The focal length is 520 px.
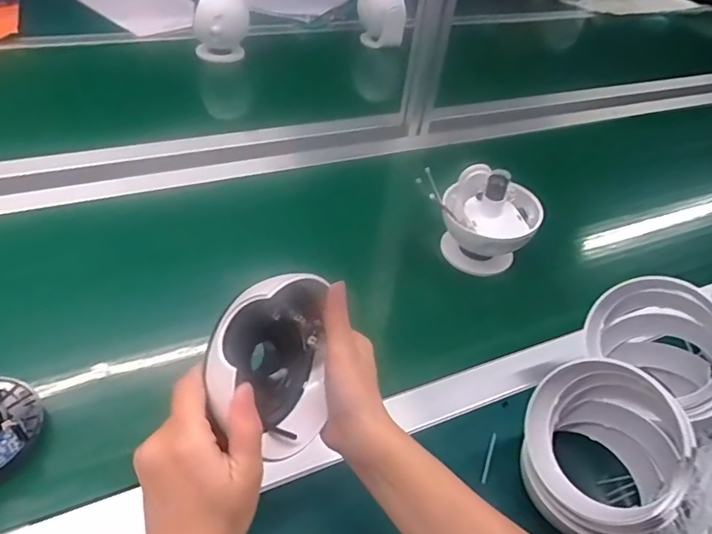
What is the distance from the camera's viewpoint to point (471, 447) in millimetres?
483

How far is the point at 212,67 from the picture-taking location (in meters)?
1.033

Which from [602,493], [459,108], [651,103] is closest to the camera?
[602,493]

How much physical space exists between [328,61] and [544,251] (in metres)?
0.741

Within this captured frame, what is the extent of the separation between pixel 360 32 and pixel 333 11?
0.161m

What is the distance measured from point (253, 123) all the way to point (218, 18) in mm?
449

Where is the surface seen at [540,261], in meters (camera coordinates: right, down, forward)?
(0.496, -0.015, 1.406)

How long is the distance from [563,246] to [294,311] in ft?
4.279

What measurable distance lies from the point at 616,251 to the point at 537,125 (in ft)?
1.586

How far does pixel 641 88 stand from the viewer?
1069 millimetres

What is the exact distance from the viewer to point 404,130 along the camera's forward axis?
34.96 inches

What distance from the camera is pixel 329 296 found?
0.361 m

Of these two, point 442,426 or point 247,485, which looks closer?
point 247,485

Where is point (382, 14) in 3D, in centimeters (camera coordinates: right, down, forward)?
(5.7, -53.4, 110.6)

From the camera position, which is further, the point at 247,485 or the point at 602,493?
the point at 602,493

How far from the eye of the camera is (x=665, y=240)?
1.397m

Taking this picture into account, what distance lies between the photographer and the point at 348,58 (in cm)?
118.7

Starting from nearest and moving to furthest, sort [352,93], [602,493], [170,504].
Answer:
[170,504]
[602,493]
[352,93]

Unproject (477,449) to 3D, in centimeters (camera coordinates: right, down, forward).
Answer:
(11.2, 16.8, 48.2)

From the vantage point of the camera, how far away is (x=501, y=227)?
63.9 cm

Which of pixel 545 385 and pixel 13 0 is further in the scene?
pixel 13 0

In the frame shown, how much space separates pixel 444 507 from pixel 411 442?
46mm

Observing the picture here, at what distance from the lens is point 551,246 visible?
1.417 metres
